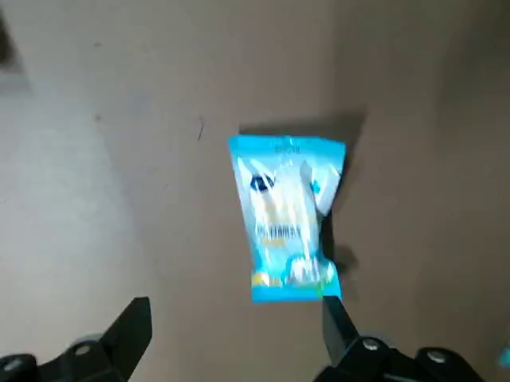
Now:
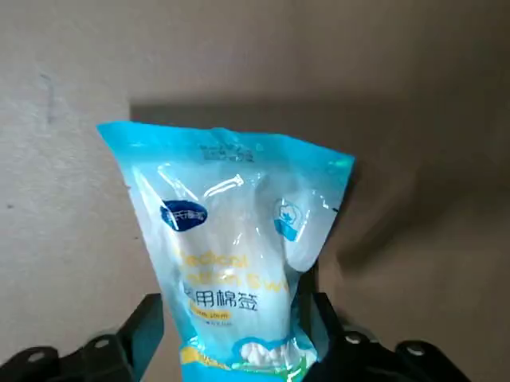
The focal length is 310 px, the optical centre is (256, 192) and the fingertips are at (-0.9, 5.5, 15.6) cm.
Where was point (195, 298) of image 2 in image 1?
[265, 233]
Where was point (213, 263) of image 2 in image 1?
[276, 210]
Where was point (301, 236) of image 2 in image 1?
[322, 191]
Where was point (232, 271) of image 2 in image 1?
[286, 214]
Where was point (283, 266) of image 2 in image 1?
[314, 209]
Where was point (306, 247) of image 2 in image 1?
[326, 198]
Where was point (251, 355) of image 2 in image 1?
[296, 267]
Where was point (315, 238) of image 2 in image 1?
[330, 192]
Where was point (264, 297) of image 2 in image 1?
[304, 228]
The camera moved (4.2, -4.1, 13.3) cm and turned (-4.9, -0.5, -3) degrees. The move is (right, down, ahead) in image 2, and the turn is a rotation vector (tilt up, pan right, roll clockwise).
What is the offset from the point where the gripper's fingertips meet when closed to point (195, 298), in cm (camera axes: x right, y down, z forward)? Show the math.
Same point in image 1: (265, 233)
Lens distortion: small
Without the rotation = (265, 233) rotated by (4.9, 0.5, 3) degrees = (266, 207)
Shift in y = 207 - 298 = -91 px
Pixels from centre = 207 - 192 = 15 px
Depth = (focal length * move down - pixels from centre * move ahead) / shift = (310 * (-4.1) - 15 * 13.3) / (-91) = (-1271 - 199.5) / (-91) = -1470.5 / (-91) = 16.2 cm
Right of the camera = (x - centre x) * depth / focal length = (195 - 256) * 16.2 / 310 = -3.2 cm
Down from the camera = (y - centre y) * depth / focal length = (298 - 192) * 16.2 / 310 = 5.5 cm
From the fingertips = (right, down, depth) - fingertips = (-3.2, 5.5, 16.2) - (-0.9, 5.5, 15.6) = (-2.3, 0.0, 0.6) cm
Between the fingers? maybe
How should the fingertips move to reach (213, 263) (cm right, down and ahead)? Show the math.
Same point in image 1: (276, 210)
Lens distortion: small
Without the rotation = (276, 210) rotated by (4.9, 0.5, 3) degrees = (278, 185)
Shift in y = 185 - 263 = -78 px
Pixels from centre = 185 - 192 = -7 px
Depth = (focal length * move down - pixels from centre * move ahead) / shift = (310 * (-4.1) - (-7) * 13.3) / (-78) = (-1271 - (-93.1)) / (-78) = -1177.9 / (-78) = 15.1 cm
Right of the camera = (x - centre x) * depth / focal length = (213 - 256) * 15.1 / 310 = -2.1 cm
Down from the camera = (y - centre y) * depth / focal length = (263 - 192) * 15.1 / 310 = 3.5 cm
From the fingertips = (right, down, depth) - fingertips = (-2.1, 3.5, 15.1) - (-0.9, 5.5, 15.6) = (-1.2, -2.0, -0.5) cm
Between the fingers? no
